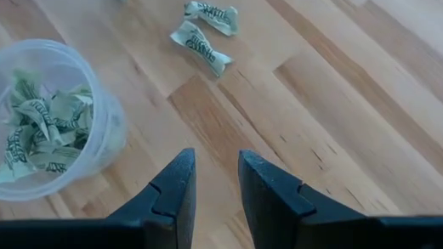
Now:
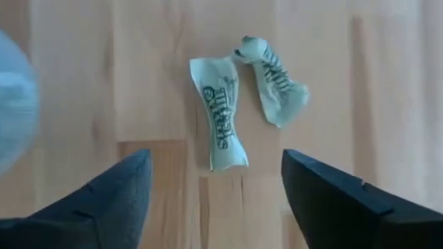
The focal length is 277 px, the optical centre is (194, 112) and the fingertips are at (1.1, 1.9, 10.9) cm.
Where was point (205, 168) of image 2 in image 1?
[215, 78]
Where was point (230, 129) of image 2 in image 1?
[210, 48]
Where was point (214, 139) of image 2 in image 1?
[207, 60]
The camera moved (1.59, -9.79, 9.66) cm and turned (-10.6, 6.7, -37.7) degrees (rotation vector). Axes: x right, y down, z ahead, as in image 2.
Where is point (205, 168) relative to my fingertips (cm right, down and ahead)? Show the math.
Match in image 1: (215, 78)
Lens distortion: small
Without the rotation = (215, 78) rotated by (10.6, -6.7, 37.7) degrees = (218, 39)
Shift in y = 39 - 168 = -129 px
Pixels from centre = 39 - 112 = -73 px
Depth = (focal length * move down - pixels from centre * move ahead) / shift = (277 * (-9.79) - (-73) * 9.66) / (-129) = (-2711.83 - (-705.18)) / (-129) = -2006.65 / (-129) = 15.6 cm
Right of the camera = (x - centre x) * depth / focal length = (205 - 194) * 15.6 / 277 = 0.6 cm
Down from the camera = (y - centre y) * depth / focal length = (168 - 112) * 15.6 / 277 = 3.2 cm
From the fingertips = (right, down, depth) - fingertips = (0.6, 3.2, 15.6) - (1.1, 1.9, 10.9) = (-0.5, 1.3, 4.7) cm
Would the fingertips close on that exact spot? no
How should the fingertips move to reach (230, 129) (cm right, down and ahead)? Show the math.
Match in image 1: (210, 48)
Lens distortion: small
Without the rotation = (210, 48) rotated by (10.6, -6.7, 37.7) degrees = (234, 10)
Shift in y = 10 - 129 = -119 px
Pixels from centre = 10 - 112 = -102 px
Depth = (focal length * move down - pixels from centre * move ahead) / shift = (277 * (-9.79) - (-102) * 9.66) / (-119) = (-2711.83 - (-985.32)) / (-119) = -1726.51 / (-119) = 14.5 cm
Right of the camera = (x - centre x) * depth / focal length = (230 - 194) * 14.5 / 277 = 1.9 cm
Down from the camera = (y - centre y) * depth / focal length = (129 - 112) * 14.5 / 277 = 0.9 cm
From the fingertips = (right, down, depth) - fingertips = (1.9, 0.9, 14.5) - (1.1, 1.9, 10.9) = (0.8, -1.0, 3.6) cm
Would the fingertips close on that exact spot? no
